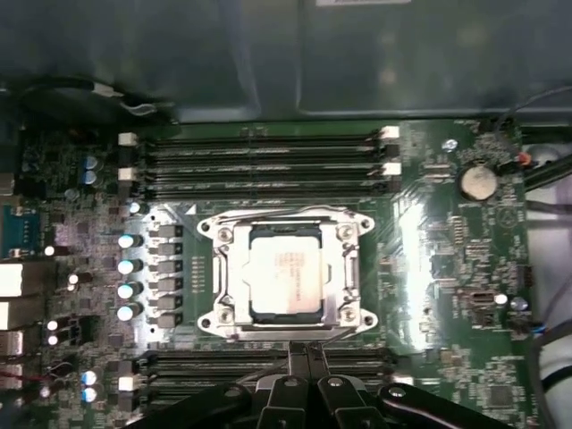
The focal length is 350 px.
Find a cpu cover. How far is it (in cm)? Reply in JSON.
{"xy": [284, 217], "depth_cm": 20.7}
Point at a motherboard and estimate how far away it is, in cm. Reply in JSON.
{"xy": [447, 251], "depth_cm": 20.7}
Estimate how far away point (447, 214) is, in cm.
20.8
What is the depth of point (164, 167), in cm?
21.0
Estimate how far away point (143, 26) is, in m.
0.12
